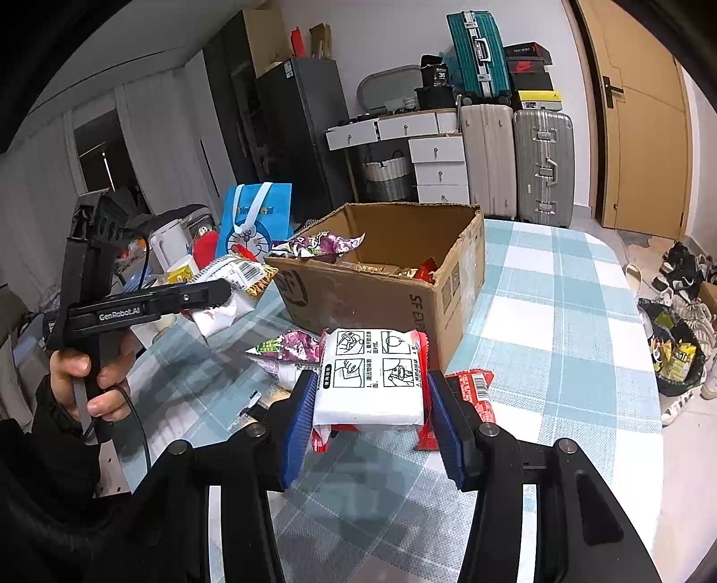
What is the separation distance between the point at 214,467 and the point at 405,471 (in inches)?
6.97

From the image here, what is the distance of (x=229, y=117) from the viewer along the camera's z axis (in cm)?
228.1

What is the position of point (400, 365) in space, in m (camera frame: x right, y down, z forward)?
(0.012, 0.024, 0.117)

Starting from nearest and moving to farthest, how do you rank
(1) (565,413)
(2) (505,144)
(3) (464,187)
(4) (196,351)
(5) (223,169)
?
(1) (565,413), (4) (196,351), (2) (505,144), (3) (464,187), (5) (223,169)

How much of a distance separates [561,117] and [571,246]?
54.94 inches

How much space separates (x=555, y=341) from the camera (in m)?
0.266

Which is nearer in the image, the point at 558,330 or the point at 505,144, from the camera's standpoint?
the point at 558,330

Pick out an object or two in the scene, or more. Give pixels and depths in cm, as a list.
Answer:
- red bar (475, 391): 21.0 cm
- noodle pack (372, 376): 11.3 cm
- purple packet (291, 350): 25.9 cm
- bag (233, 273): 22.8 cm

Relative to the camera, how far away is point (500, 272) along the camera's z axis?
15.56 inches

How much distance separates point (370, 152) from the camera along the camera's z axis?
2067 mm

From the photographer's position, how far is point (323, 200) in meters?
2.325

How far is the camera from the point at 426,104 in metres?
1.524

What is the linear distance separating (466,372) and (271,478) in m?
0.210

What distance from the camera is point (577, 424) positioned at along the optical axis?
0.183 meters

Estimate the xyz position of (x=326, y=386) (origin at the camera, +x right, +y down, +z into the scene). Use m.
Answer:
(-0.019, 0.032, 0.111)

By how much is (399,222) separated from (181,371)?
1.344 ft

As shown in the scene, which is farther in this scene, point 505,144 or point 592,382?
point 505,144

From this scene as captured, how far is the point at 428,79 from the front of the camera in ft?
4.521
